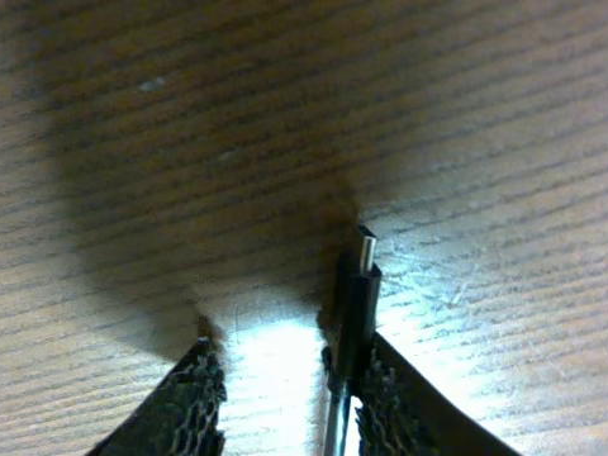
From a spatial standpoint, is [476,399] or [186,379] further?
[476,399]

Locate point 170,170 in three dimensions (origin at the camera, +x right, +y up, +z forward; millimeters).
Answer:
(-25, 11, 75)

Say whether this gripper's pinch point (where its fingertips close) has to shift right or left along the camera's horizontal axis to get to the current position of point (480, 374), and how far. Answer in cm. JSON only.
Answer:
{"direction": "right", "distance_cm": 4.9}

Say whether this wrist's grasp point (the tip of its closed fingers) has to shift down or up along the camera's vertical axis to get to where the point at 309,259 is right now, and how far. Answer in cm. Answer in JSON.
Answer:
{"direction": "up", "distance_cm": 2.8}

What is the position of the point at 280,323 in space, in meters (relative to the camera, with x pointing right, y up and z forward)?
(-0.005, -0.021, 0.092)

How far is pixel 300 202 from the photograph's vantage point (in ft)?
0.261

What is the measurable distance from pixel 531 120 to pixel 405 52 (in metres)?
0.026

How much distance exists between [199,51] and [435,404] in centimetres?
6.7

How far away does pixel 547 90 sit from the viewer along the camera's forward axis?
0.073m

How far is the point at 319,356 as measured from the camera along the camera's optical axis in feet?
0.316

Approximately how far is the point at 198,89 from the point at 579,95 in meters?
0.066

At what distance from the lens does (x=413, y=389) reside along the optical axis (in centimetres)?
6.7

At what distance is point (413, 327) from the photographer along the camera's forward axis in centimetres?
9.4

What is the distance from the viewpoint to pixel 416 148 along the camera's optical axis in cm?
7.6

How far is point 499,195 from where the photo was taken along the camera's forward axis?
8.2cm

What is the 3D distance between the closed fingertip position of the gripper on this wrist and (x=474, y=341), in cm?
4.7

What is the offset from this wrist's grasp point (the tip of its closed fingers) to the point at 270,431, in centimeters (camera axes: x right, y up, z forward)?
(-0.2, -1.9, 1.2)

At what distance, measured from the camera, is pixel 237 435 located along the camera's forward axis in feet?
0.349

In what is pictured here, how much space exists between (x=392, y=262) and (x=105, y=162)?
0.196 ft

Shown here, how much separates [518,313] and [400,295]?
27 mm

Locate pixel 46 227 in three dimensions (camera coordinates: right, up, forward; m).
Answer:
(-0.051, 0.000, 0.077)

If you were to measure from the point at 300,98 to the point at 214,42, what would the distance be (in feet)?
0.056

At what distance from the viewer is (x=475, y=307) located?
0.093 m

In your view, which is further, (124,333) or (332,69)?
(124,333)

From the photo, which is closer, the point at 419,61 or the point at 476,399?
the point at 419,61
